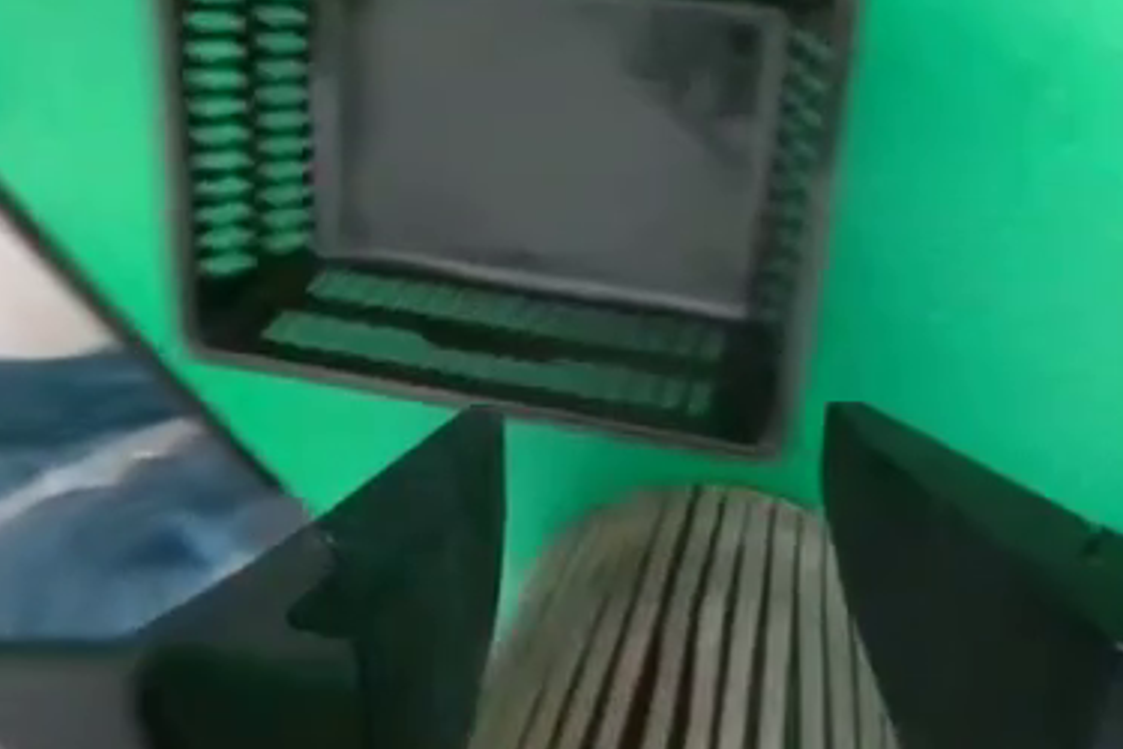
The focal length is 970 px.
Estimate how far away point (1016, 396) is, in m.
0.256
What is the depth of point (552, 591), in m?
0.276
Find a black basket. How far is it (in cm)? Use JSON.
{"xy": [501, 115], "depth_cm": 26.6}
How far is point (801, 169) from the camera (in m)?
0.220
